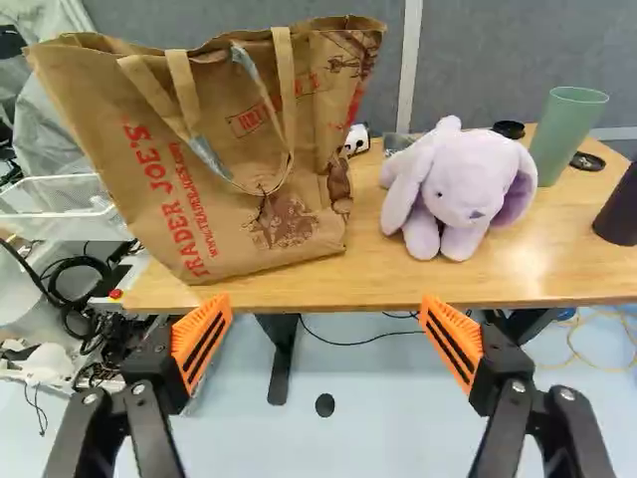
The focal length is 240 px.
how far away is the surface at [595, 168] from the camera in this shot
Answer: 48.1 centimeters
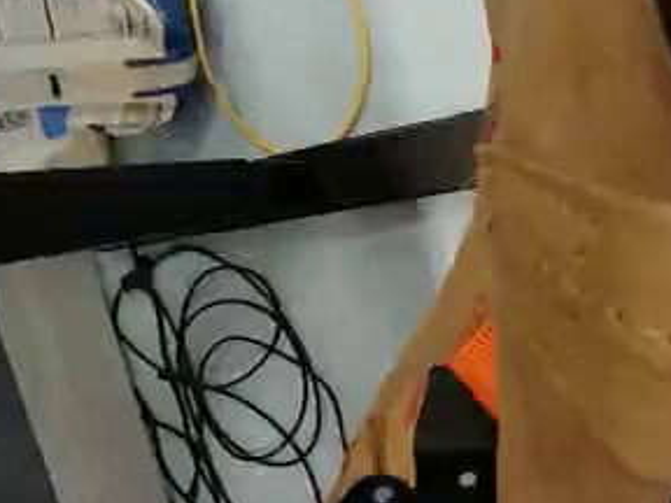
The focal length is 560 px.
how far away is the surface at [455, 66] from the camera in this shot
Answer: 51.7 centimeters
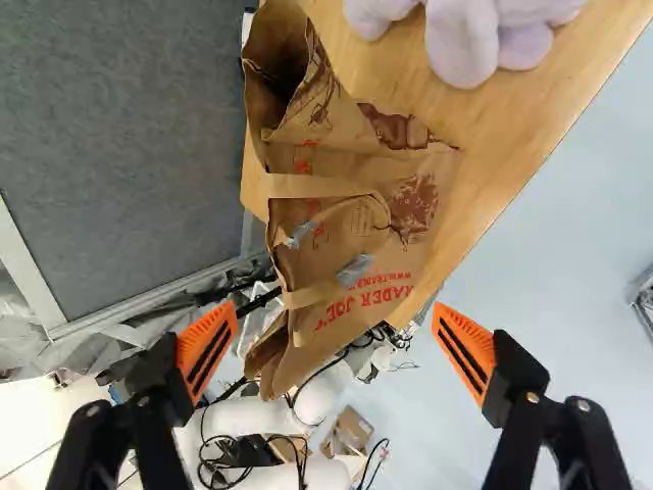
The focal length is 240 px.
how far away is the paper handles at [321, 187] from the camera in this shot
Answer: 24.4 centimeters
